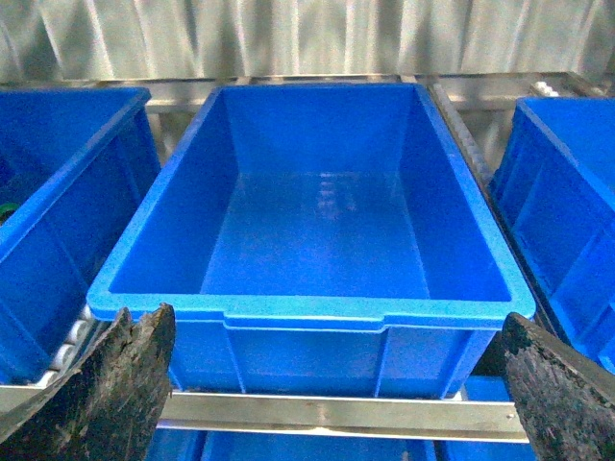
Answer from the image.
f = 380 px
Pick the farther one: the box at (307, 309) or point (578, 357). box at (307, 309)
Relative to the camera, is point (526, 252) nearer than point (249, 167)? yes
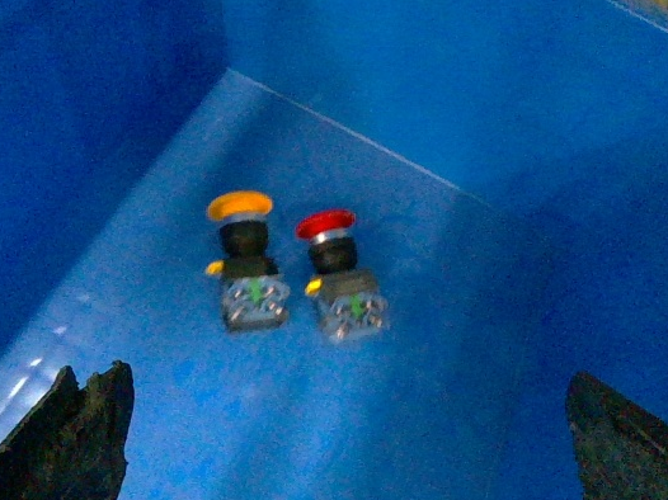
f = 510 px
Pick the farther one: point (1, 66) or point (249, 263). point (249, 263)
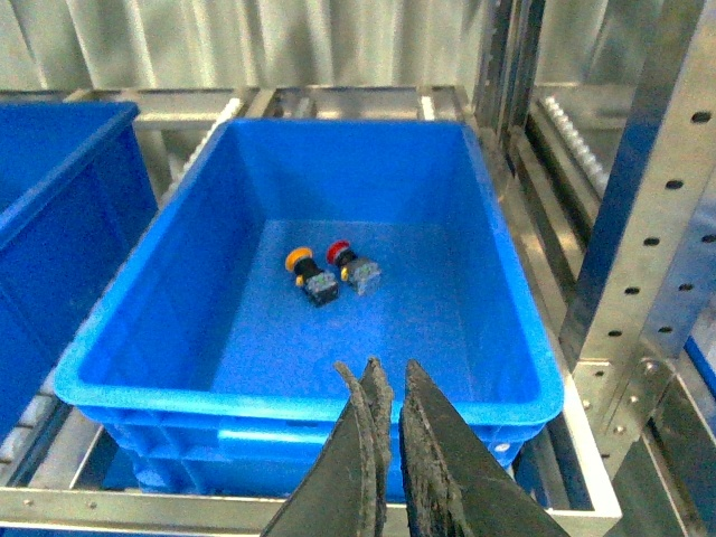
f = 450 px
Pick the farther one: point (574, 39) or point (577, 373). point (574, 39)
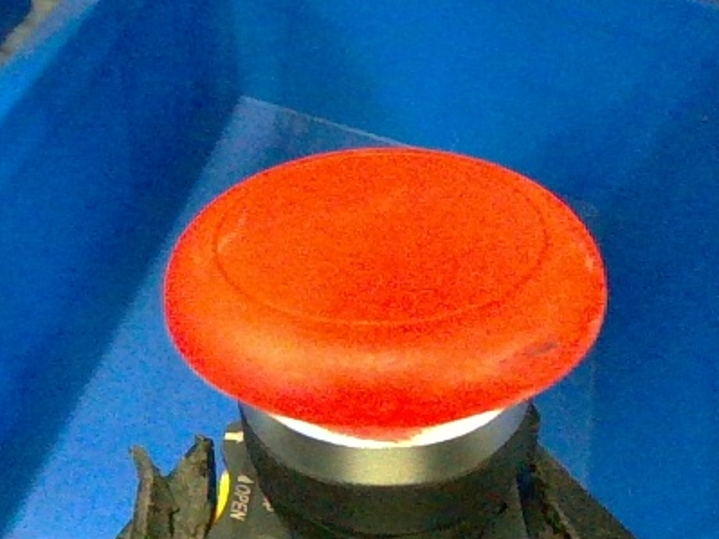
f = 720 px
Pick the farther one: point (588, 411) or point (464, 228). point (588, 411)
